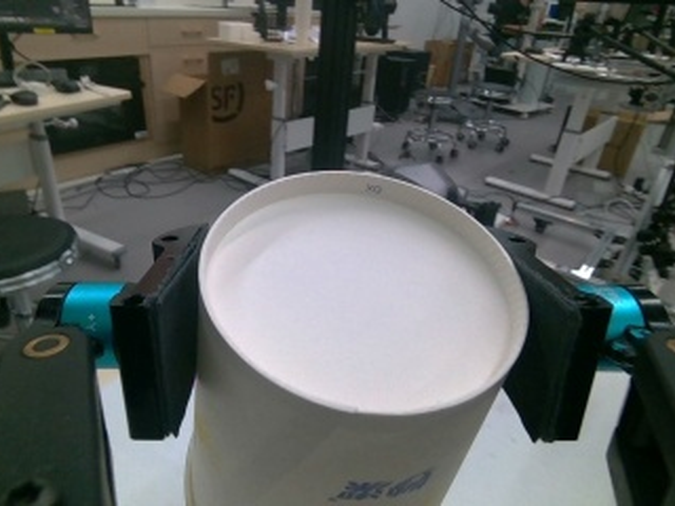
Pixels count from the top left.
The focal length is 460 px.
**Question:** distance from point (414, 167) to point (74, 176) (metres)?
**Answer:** 1.80m

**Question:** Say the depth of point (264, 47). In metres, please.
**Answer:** 2.02m

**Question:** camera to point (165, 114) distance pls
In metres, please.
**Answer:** 2.68m

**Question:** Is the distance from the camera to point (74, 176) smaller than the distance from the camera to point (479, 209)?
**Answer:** no

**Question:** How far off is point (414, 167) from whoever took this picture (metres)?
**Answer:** 2.13m

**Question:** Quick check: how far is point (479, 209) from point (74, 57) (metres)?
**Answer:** 2.07m

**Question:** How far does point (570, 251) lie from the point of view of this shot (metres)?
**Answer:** 2.12m

